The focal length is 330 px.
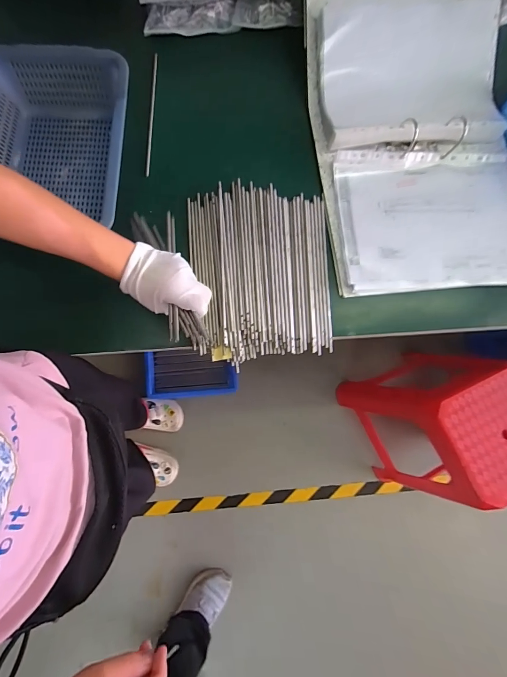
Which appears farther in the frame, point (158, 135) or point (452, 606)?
point (452, 606)

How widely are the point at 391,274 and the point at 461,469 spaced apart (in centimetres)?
57.0

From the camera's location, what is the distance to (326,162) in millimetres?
562

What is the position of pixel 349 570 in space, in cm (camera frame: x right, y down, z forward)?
(36.9, 94.2, 154.2)

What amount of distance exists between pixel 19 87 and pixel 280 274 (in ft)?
1.67

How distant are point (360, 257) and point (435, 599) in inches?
56.41

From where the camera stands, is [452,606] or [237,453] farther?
[452,606]

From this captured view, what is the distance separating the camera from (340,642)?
1.40m

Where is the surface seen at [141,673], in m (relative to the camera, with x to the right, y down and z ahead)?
(-0.115, 0.322, 0.342)

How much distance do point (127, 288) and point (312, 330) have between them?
0.28 metres

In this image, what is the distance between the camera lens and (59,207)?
0.997 ft

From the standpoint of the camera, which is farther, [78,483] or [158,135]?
[158,135]

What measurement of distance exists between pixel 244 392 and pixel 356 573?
95.6cm

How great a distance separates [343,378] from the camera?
4.058 ft

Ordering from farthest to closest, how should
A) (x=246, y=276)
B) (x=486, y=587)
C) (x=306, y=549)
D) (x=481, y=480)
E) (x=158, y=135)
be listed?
1. (x=306, y=549)
2. (x=486, y=587)
3. (x=481, y=480)
4. (x=158, y=135)
5. (x=246, y=276)

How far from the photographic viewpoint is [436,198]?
57.4 centimetres

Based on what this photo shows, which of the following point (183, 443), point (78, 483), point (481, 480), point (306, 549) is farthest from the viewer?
point (306, 549)

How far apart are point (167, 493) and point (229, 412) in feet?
1.09

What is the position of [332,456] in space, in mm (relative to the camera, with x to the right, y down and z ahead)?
(237, 367, 1156)

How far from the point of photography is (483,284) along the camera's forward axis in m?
0.56

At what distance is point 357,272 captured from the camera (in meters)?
0.54

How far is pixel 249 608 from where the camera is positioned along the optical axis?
4.840ft

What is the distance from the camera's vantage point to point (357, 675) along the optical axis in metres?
1.31
